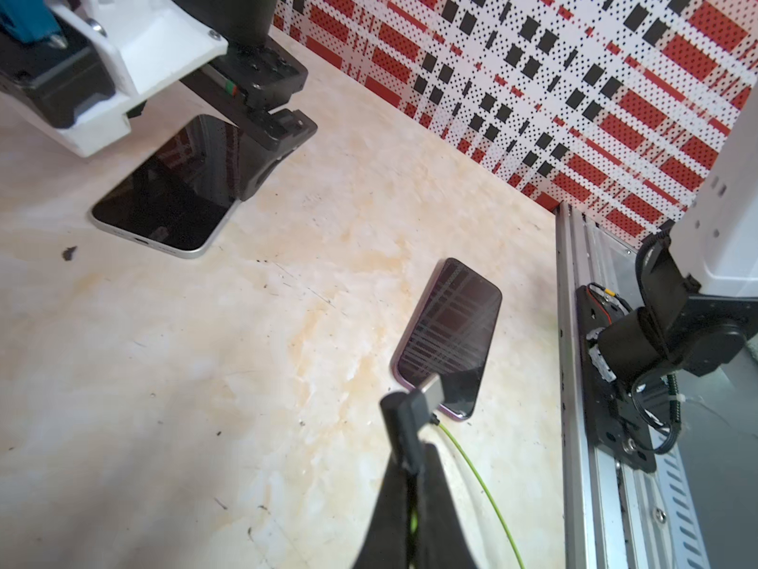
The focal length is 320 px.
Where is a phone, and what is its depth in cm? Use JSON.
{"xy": [446, 342], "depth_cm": 27.7}
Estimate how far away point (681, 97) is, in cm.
44.0
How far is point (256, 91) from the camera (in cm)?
19.1
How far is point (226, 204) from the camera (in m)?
0.266
